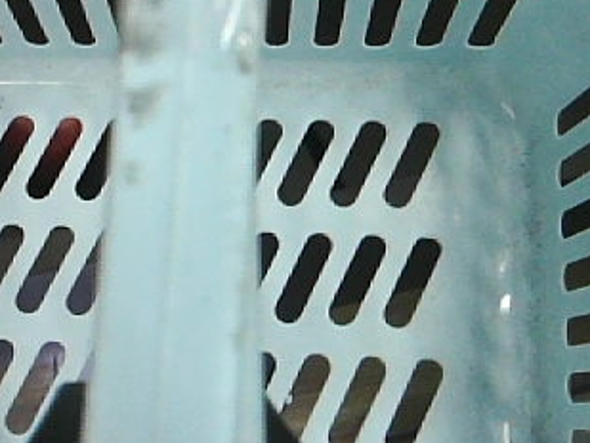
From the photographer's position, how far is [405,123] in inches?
13.20

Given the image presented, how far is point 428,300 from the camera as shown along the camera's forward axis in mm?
323

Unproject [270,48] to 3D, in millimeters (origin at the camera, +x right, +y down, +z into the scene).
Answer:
(-9, -61, 333)

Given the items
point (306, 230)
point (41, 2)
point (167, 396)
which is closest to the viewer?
point (167, 396)

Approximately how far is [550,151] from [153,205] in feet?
0.816

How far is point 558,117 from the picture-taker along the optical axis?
31.2 cm

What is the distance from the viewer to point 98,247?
329mm

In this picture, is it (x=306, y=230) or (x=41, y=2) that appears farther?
(x=306, y=230)

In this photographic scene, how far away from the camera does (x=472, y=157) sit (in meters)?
0.333

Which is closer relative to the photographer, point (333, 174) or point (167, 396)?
point (167, 396)

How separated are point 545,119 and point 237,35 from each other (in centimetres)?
24.3

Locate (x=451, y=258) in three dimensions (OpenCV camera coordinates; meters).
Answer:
(0.051, 0.012, 0.326)

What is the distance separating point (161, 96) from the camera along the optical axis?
0.089 metres

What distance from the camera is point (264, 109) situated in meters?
0.339

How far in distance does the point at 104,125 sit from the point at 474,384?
0.154m

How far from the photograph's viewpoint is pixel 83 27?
0.315 metres

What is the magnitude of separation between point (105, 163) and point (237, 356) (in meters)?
0.250

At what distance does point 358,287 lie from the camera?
1.060 ft

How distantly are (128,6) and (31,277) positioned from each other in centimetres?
24.7

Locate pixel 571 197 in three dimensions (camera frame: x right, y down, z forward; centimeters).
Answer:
(8.3, -0.7, 30.3)

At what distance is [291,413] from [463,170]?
100 mm

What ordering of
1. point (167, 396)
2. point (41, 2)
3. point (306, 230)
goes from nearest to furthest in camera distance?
1. point (167, 396)
2. point (41, 2)
3. point (306, 230)
